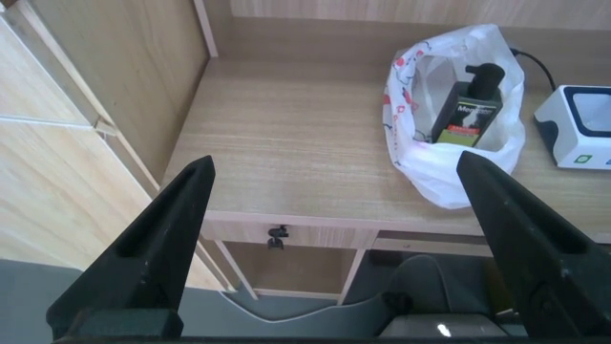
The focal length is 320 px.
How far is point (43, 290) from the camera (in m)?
1.062
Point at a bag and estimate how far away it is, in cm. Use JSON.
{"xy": [427, 68], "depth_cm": 55.4}
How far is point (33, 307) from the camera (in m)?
1.034
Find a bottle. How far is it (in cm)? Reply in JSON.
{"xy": [472, 108], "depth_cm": 40.8}
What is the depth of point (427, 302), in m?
1.016
